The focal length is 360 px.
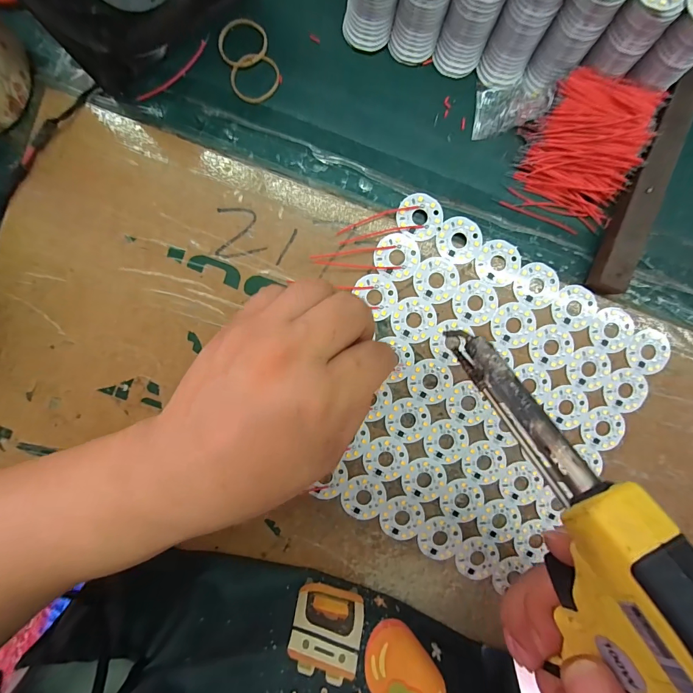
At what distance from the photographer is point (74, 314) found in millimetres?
235

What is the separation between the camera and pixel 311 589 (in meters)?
0.227

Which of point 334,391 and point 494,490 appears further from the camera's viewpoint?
point 494,490

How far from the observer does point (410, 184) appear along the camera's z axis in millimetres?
242

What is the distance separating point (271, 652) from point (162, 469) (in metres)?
0.123

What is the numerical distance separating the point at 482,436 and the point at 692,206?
0.725ft

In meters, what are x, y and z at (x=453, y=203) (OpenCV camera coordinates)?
(0.073, -0.098, 0.242)

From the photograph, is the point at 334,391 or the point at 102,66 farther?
the point at 102,66

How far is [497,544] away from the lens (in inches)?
9.90

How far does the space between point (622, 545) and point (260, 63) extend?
31.8 centimetres

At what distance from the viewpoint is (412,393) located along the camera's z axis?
0.244m

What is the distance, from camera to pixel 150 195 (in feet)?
0.760

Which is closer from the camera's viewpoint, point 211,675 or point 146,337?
point 211,675

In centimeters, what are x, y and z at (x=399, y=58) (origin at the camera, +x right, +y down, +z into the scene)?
(3.5, -19.1, 23.7)

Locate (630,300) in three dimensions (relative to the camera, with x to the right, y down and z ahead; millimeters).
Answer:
(200, -32, 250)

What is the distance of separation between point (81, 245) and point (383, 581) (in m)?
0.304

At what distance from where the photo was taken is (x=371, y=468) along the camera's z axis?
24.5 centimetres

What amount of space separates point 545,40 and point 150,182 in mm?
264

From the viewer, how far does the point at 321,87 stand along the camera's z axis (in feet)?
0.776

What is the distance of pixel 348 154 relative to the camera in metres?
0.240

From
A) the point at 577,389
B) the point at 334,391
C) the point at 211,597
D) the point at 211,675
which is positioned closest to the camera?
the point at 334,391

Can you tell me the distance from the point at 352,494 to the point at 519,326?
163mm

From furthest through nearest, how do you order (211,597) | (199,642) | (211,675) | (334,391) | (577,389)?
(577,389), (211,597), (199,642), (211,675), (334,391)
